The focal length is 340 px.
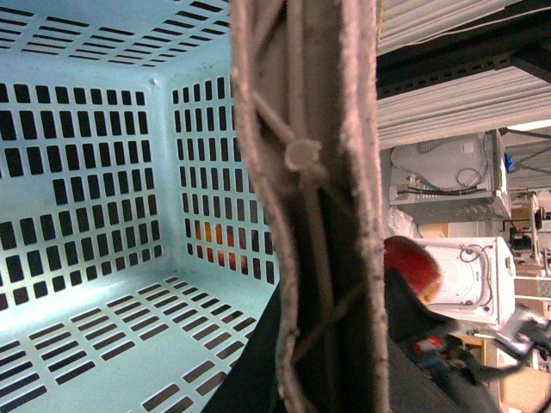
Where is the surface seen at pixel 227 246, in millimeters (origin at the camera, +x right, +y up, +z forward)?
(-44, -34, 319)

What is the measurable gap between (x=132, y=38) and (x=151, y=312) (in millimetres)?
219

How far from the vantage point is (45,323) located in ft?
0.92

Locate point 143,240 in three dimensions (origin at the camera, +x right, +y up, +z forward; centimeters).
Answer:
(-13.1, -3.0, 34.1)

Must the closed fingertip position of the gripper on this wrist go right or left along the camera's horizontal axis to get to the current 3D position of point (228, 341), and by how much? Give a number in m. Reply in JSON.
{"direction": "left", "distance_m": 0.045}

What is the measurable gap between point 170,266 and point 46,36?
8.87 inches

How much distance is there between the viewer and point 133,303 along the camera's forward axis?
0.31 meters

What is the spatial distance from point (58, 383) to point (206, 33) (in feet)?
0.85

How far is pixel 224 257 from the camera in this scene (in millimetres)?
324

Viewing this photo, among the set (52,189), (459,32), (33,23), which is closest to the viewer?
(33,23)

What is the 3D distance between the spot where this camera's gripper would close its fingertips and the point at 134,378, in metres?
0.19

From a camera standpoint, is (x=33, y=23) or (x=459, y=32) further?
(x=459, y=32)

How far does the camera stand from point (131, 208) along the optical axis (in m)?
0.33

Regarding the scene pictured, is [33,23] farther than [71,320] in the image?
No

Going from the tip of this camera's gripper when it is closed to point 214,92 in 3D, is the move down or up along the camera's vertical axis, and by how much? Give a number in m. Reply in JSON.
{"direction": "up", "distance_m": 0.121}

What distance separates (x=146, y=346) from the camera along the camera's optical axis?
0.861ft

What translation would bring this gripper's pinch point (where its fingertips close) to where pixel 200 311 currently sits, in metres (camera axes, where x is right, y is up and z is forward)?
(-0.075, -0.067, 0.201)

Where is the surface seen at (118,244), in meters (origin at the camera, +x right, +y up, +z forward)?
(-0.147, -0.032, 0.322)

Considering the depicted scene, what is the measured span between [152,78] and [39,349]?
0.24 meters

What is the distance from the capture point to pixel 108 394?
0.22m

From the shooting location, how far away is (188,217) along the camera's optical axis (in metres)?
0.34

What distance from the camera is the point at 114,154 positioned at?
0.31 m

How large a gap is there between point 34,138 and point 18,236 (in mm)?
76

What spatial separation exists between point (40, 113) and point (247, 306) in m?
0.23

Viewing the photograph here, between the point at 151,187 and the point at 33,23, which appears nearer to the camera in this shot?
the point at 33,23

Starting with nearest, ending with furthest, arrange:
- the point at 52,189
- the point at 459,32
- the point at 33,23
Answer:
the point at 33,23
the point at 52,189
the point at 459,32

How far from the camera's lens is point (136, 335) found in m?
0.27
